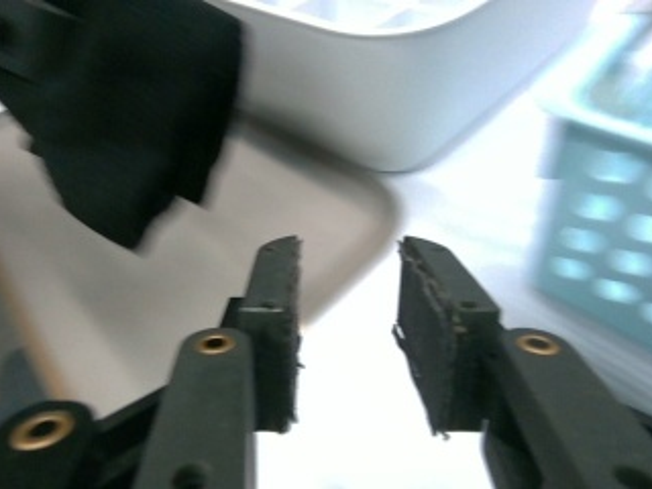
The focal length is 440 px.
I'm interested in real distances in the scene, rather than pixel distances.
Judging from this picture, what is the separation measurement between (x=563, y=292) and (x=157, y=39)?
0.535 ft

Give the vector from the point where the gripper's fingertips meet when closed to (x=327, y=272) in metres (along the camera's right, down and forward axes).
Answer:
(-0.005, 0.005, 0.082)

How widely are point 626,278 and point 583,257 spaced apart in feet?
0.043

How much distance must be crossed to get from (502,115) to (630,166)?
0.150 metres

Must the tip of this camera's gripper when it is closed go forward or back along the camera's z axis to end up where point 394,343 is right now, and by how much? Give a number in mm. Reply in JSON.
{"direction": "forward", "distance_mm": 57}

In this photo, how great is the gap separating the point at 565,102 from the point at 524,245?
8.4 centimetres

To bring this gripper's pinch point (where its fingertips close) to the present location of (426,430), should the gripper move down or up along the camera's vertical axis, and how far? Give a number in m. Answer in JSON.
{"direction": "down", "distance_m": 0.055}

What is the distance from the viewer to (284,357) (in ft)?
0.236

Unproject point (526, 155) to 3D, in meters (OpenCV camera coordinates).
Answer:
(0.103, -0.046, 0.231)

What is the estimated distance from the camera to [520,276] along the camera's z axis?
182mm

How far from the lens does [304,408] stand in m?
0.156

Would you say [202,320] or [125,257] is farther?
[125,257]

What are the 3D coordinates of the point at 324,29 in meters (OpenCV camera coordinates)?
(-0.001, -0.090, 0.184)

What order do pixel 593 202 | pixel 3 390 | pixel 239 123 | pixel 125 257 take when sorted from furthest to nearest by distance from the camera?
pixel 239 123, pixel 125 257, pixel 3 390, pixel 593 202

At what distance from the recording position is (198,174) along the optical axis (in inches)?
6.25

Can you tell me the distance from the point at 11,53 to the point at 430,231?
17.0 cm

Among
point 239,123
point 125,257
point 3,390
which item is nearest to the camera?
point 3,390

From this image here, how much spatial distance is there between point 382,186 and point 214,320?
0.342 feet

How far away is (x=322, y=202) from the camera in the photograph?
0.737 ft

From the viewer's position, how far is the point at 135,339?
0.184m

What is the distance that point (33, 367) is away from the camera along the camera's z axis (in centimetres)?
18.2

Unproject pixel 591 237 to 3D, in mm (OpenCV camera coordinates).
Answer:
(83, -2, 141)

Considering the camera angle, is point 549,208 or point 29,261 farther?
point 29,261

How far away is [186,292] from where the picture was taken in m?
0.198

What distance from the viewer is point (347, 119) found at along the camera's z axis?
21.7 cm

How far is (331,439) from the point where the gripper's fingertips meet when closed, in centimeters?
6.9
